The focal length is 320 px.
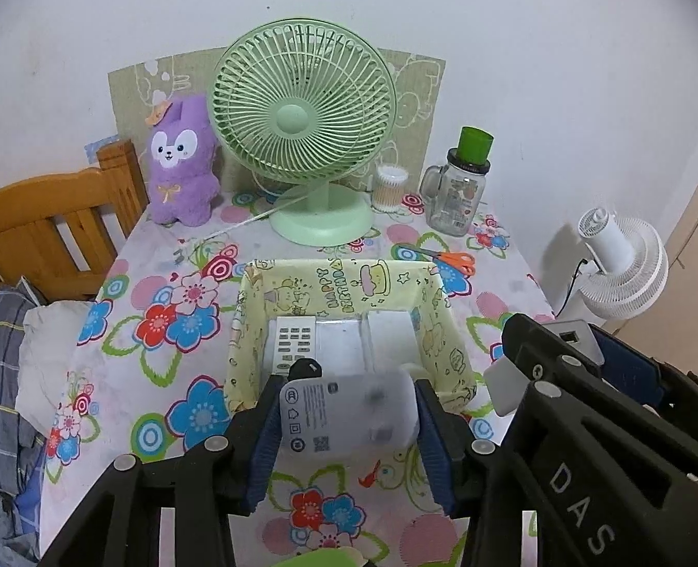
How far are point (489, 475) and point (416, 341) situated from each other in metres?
0.277

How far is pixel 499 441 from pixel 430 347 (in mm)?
136

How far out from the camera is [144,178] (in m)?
0.515

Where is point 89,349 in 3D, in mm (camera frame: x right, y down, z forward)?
(-344, 82, 311)

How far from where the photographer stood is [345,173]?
1.276 feet

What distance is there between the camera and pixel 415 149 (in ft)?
1.851

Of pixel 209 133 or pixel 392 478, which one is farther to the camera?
pixel 209 133

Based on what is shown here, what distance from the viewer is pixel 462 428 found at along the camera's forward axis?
3.11 inches

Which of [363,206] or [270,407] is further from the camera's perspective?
[363,206]

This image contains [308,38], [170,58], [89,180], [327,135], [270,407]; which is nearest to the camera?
[270,407]

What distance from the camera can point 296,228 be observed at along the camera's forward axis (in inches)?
19.06

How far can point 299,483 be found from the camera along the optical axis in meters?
0.250

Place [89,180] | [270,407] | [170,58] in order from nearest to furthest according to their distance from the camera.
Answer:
[270,407], [170,58], [89,180]

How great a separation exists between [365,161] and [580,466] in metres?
0.383

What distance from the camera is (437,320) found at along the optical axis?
297 mm

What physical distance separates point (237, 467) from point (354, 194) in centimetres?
53.1

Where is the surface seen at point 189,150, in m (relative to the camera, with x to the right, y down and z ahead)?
(-0.252, -0.215, 0.428)

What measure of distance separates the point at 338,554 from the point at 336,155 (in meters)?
0.401

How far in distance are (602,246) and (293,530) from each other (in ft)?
2.562

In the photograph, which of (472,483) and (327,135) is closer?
(472,483)

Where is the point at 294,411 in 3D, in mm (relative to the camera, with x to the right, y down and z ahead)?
(-18, 41, 95)

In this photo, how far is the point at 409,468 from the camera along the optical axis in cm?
26.8

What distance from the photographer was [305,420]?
9.4 cm
